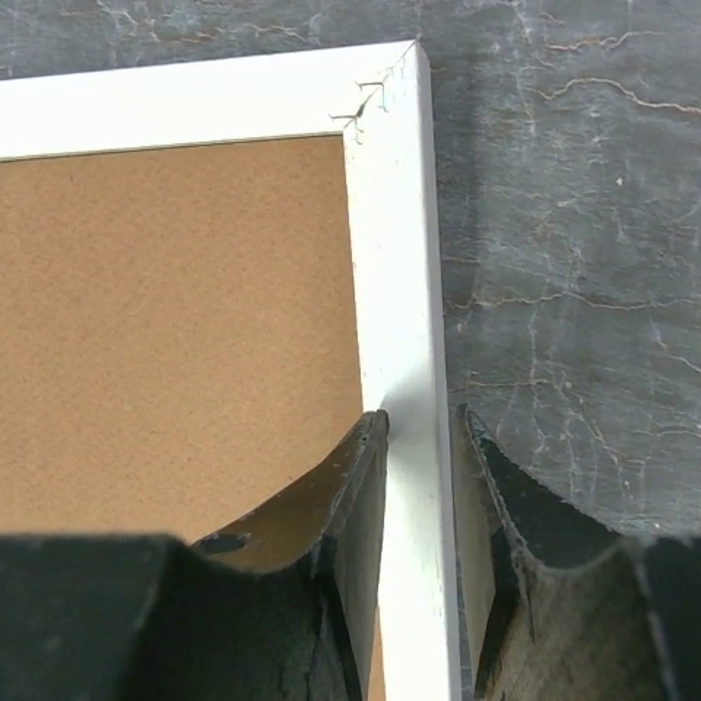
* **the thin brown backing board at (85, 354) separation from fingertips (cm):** 9.1
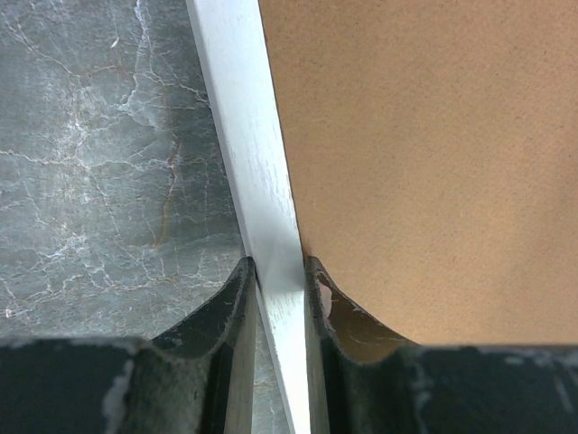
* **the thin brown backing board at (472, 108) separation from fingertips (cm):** 9.6
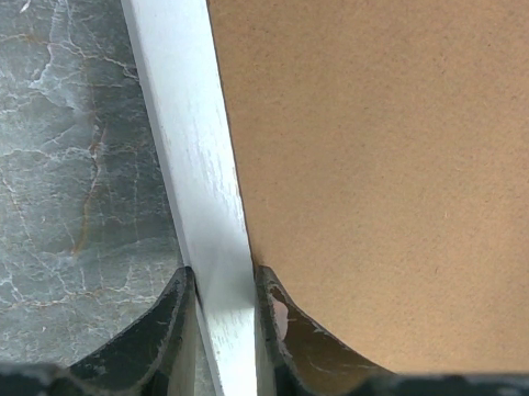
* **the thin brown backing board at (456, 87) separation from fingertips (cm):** 9.5
